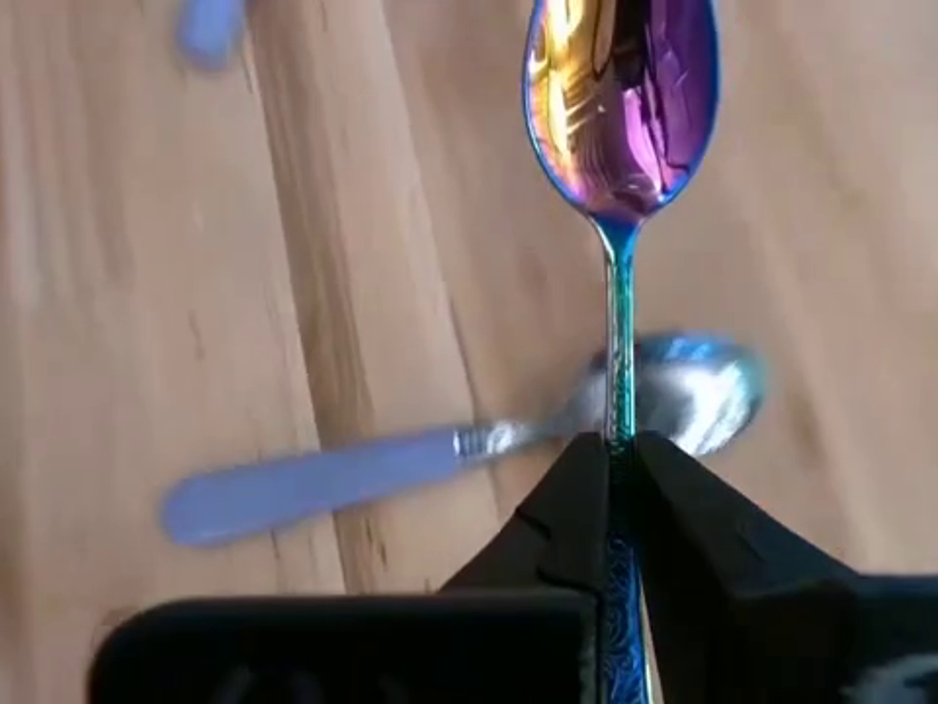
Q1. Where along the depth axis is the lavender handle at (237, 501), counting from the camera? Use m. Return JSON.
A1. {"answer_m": 0.170}

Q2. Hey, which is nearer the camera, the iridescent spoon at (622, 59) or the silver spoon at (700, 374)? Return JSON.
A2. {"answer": "iridescent spoon"}

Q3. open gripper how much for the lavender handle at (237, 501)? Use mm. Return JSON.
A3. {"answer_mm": 15}

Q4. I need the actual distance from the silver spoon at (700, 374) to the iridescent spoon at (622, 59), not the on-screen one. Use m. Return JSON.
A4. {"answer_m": 0.087}

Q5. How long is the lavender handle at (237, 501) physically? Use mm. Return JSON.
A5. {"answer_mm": 85}

